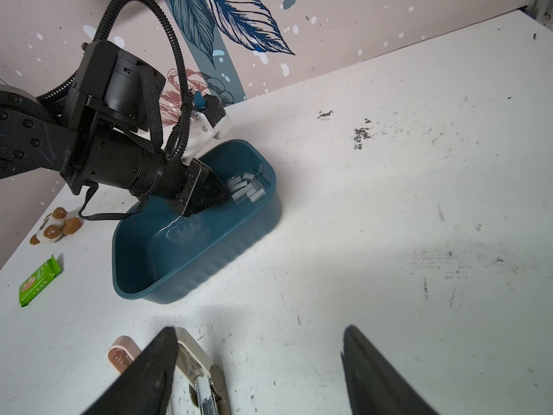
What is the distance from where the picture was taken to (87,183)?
0.723 feet

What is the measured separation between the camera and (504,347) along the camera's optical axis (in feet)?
0.657

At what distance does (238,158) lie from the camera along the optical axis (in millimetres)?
387

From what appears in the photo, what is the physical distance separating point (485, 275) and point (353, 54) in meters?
0.472

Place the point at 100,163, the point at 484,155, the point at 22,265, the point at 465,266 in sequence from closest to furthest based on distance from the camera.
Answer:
the point at 100,163
the point at 465,266
the point at 484,155
the point at 22,265

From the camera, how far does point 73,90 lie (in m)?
0.197

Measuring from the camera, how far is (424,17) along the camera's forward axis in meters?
0.466

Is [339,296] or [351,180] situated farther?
[351,180]

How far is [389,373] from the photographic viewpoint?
0.072m

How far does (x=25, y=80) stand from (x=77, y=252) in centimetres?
51.3

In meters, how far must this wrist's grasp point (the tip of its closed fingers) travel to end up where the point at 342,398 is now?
0.170

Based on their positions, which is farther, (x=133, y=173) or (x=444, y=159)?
(x=444, y=159)

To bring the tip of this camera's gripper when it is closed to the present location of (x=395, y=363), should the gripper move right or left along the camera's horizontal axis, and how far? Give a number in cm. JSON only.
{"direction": "right", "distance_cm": 11.1}

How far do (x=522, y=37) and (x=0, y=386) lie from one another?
3.089 feet

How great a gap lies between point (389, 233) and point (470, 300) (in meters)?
0.087

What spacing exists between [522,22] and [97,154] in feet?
2.117

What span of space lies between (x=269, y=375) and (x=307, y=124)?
0.369 meters

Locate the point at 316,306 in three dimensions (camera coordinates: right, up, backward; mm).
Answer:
(42, -100, -258)

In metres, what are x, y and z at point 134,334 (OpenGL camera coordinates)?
(-0.195, -0.162, -0.307)

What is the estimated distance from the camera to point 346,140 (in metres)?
0.381

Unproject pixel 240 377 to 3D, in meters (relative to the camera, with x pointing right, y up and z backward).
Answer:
(-0.038, -0.165, -0.242)

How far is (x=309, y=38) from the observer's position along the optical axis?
500 millimetres

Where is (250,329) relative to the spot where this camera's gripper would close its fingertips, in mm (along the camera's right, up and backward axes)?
(-23, -81, -170)

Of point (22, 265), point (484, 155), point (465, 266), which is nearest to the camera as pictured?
point (465, 266)

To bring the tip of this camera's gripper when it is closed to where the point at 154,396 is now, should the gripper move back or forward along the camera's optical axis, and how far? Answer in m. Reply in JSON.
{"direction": "back", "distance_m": 0.021}

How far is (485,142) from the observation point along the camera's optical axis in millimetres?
306

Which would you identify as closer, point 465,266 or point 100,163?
point 100,163
